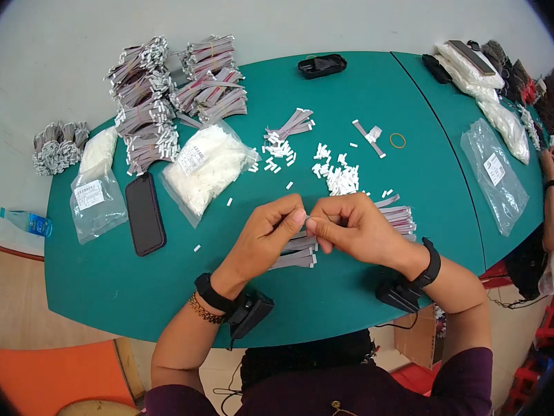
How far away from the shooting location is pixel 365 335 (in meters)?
0.418

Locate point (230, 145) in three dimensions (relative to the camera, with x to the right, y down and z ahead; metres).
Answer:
(-0.081, -0.109, 0.357)

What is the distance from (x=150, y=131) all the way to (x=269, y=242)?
35.6 centimetres

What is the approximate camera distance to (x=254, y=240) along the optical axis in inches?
8.54

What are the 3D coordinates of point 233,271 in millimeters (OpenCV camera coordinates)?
(-48, 71, 227)

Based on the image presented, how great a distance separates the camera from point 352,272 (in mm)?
291

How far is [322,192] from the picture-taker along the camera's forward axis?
33.7 centimetres

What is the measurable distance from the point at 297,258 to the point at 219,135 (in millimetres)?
252

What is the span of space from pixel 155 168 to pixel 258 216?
28.4 cm

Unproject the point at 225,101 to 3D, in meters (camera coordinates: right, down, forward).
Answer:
(-0.097, -0.205, 0.366)

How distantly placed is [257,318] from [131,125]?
41.2cm

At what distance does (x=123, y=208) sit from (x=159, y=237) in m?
0.133

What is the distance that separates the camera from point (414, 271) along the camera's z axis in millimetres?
204

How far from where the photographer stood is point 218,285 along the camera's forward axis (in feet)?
0.755

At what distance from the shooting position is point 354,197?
21.4 cm

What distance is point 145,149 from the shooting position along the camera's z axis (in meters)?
0.341

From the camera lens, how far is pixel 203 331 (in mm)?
232

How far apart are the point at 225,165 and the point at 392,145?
1.010 ft
